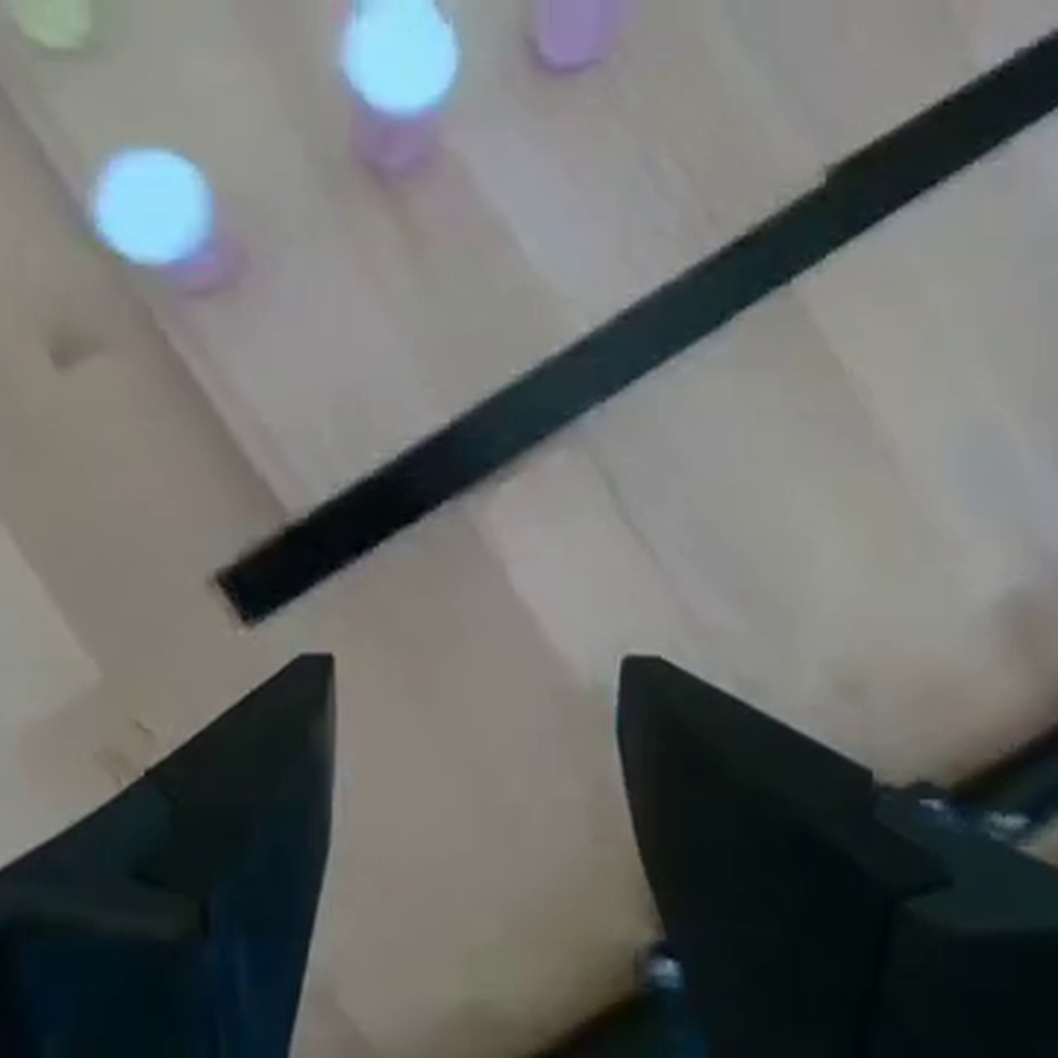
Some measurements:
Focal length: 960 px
Does the white cap at (151, 207) measure less than 1.2 centimeters from side to side?
Options: No | Yes
No
How much distance separates the camera from the white cap at (151, 207)?
Options: 22 centimeters | 35 centimeters | 55 centimeters | 14 centimeters
22 centimeters
